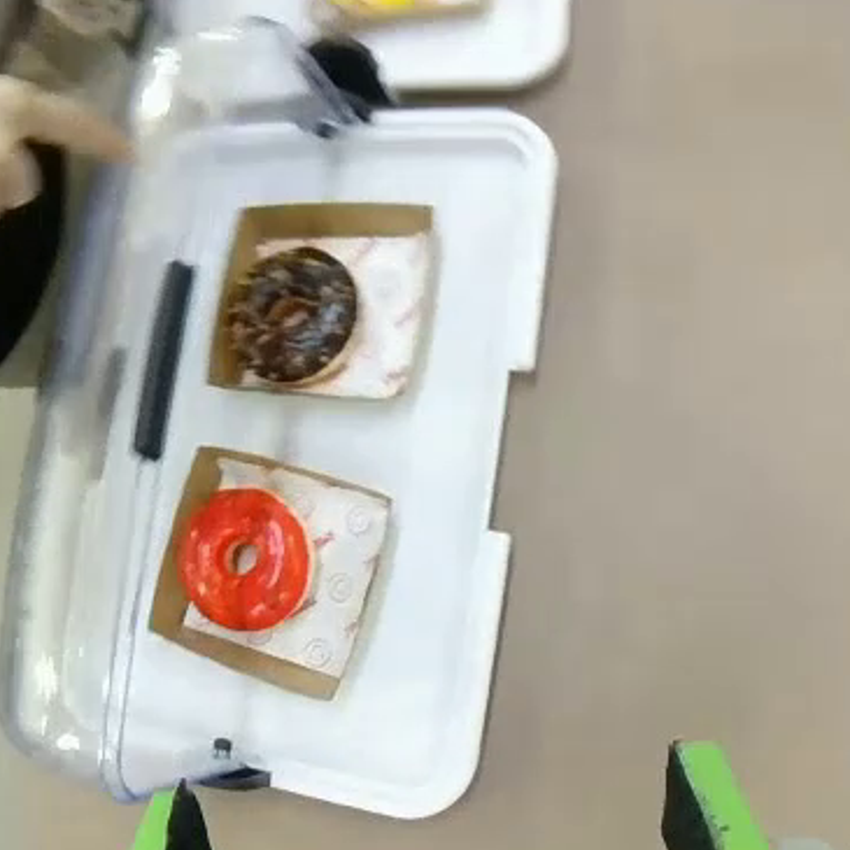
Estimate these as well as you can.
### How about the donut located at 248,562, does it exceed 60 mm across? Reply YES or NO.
YES

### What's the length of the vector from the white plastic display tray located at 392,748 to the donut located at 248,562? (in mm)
approx. 152 mm

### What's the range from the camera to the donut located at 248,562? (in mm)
approx. 546 mm

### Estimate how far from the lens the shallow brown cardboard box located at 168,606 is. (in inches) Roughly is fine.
approx. 22 in

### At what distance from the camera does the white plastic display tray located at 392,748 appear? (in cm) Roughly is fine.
approx. 52 cm

